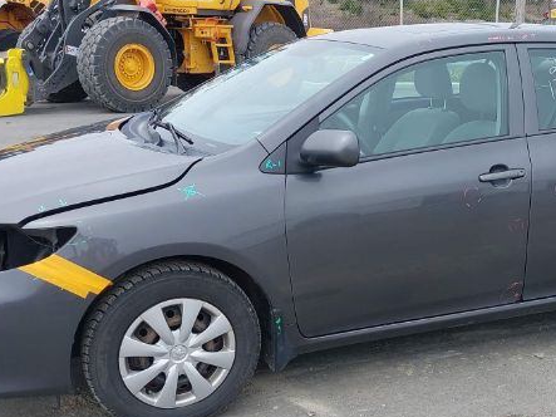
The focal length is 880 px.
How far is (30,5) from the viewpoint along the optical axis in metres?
17.3

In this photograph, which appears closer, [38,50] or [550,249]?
[550,249]

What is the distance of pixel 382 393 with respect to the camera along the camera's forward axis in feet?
13.1

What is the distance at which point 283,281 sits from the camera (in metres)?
3.77

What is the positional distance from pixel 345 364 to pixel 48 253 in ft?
5.22

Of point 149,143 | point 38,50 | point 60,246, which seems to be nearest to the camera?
point 60,246

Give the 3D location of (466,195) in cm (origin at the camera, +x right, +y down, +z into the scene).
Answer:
(86, -6, 398)

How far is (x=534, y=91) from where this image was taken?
13.9 ft

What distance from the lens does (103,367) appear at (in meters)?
3.56

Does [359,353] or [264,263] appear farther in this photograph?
[359,353]

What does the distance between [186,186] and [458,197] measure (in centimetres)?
123

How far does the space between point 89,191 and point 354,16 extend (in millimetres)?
24174

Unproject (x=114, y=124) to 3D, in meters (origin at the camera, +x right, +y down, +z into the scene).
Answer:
(-0.85, -0.44, 4.79)

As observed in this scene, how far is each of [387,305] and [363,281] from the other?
0.61 feet

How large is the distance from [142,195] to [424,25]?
6.14ft

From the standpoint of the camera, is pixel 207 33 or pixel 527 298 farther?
pixel 207 33

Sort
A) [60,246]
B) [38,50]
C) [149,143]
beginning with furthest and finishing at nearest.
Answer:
1. [38,50]
2. [149,143]
3. [60,246]

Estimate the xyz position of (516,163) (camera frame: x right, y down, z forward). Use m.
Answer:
(1.13, -0.21, 4.08)

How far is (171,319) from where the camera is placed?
3647 mm

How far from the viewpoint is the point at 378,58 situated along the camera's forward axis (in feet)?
13.4

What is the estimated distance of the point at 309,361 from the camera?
14.5ft

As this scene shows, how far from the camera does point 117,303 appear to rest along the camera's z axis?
3.54m

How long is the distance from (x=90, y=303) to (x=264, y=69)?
5.71 feet
